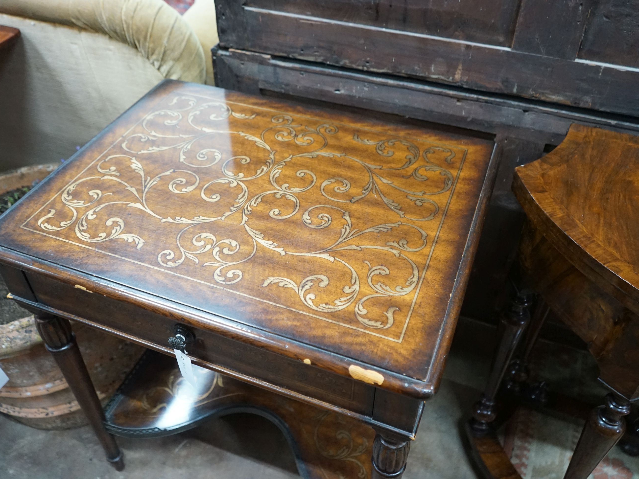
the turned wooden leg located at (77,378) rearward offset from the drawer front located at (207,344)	22.1 centimeters
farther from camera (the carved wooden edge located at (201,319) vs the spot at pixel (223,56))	the spot at pixel (223,56)
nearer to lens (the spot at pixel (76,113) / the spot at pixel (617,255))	the spot at pixel (617,255)
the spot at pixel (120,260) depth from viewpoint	102.4 centimeters
